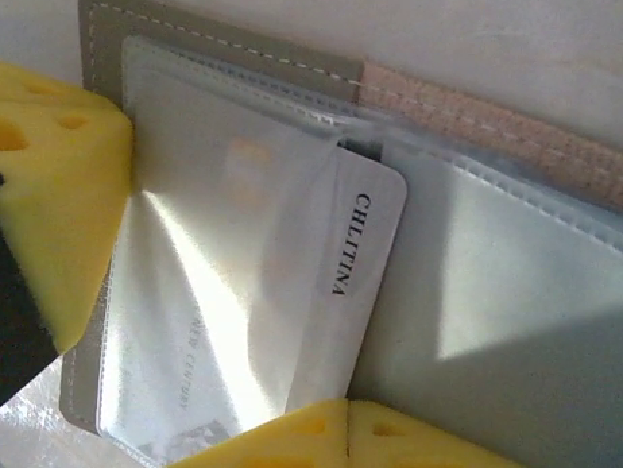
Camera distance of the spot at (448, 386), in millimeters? 84
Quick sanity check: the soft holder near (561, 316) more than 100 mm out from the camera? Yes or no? No
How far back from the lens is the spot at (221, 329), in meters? 0.106
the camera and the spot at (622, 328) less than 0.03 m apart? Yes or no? No
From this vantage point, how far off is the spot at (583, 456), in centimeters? 7.5
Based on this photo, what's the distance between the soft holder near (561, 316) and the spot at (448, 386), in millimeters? 23
